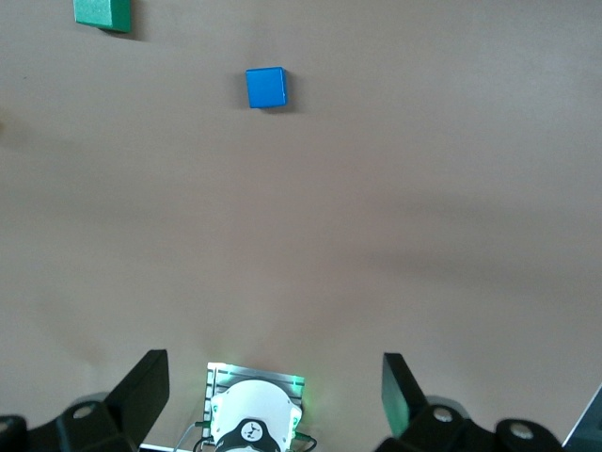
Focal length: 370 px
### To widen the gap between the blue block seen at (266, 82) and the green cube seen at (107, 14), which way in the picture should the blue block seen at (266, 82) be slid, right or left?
Right.

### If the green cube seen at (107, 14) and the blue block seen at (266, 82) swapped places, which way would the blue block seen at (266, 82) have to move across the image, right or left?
Left.

